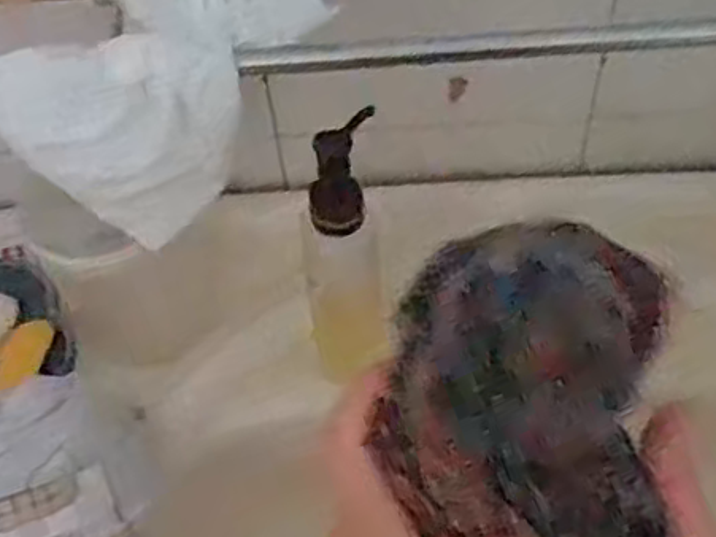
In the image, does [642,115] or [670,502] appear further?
[642,115]

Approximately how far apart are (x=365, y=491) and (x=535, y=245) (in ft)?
0.34

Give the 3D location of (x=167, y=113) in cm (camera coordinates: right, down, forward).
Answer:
(-7.9, -6.5, 40.1)

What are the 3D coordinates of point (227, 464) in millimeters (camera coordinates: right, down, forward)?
(-72, 109, 542)

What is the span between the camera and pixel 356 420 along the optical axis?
331 mm

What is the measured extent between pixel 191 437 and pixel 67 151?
0.629 feet

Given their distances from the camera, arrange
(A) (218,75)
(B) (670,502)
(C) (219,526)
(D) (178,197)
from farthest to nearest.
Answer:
1. (C) (219,526)
2. (D) (178,197)
3. (A) (218,75)
4. (B) (670,502)

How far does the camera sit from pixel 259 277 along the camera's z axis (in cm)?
65.1

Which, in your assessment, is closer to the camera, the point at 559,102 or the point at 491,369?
the point at 491,369

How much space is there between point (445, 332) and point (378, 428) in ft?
0.14

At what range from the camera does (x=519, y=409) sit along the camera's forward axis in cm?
29.7

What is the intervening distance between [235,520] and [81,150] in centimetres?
22.8

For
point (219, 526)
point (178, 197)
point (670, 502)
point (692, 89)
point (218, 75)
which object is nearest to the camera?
point (670, 502)

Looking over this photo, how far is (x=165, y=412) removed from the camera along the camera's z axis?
0.54 m

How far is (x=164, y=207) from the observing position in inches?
18.19

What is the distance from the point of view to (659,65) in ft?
1.93

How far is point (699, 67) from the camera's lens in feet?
1.90

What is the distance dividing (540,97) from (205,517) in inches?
12.75

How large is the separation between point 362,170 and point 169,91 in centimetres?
23.7

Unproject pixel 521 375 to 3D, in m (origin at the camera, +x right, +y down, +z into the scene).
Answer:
(0.051, 0.033, 0.296)

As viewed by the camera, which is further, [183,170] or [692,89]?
[692,89]

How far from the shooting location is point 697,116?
595 millimetres

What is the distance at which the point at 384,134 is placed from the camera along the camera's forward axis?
0.61 m
